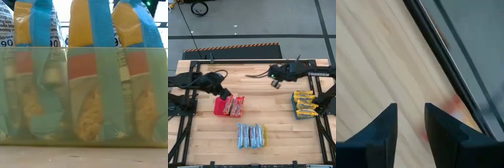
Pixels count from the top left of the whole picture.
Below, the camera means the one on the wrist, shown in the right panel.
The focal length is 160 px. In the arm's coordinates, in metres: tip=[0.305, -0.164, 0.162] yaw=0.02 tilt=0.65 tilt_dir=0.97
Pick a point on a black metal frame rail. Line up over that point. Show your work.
Black metal frame rail: at (437, 56)
Where the gripper would land: (363, 107)
Error right in the picture ≈ 0.159 m
Error up in the picture ≈ 0.110 m
Picture right, in the arm's axes = (cos(yaw), sin(yaw)) = (cos(0.02), sin(0.02)) = (1.000, 0.020)
Picture up, in the arm's axes = (-sin(yaw), cos(yaw)) = (-0.020, 1.000)
Move = error right · picture right + error up · picture up = 0.159 · (1.000, 0.020) + 0.110 · (-0.020, 1.000) = (0.157, 0.113) m
Target = tip + move = (0.305, -0.164) + (0.157, 0.113) = (0.462, -0.051) m
Length of the move = √(0.157² + 0.113²) = 0.193 m
Lined up before the move (within 0.02 m)? 0.193 ≥ 0.02, so no
